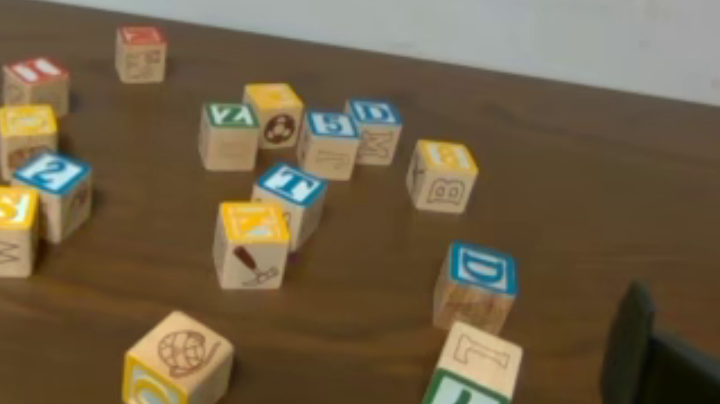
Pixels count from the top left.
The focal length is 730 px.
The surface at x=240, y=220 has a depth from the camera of 34.3 cm.
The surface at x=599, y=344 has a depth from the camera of 38.5 cm.
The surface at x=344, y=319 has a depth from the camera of 35.4 cm.
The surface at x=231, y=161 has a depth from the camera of 42.9 cm.
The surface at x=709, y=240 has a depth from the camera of 48.7 cm.
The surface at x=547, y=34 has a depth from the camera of 63.2 cm.
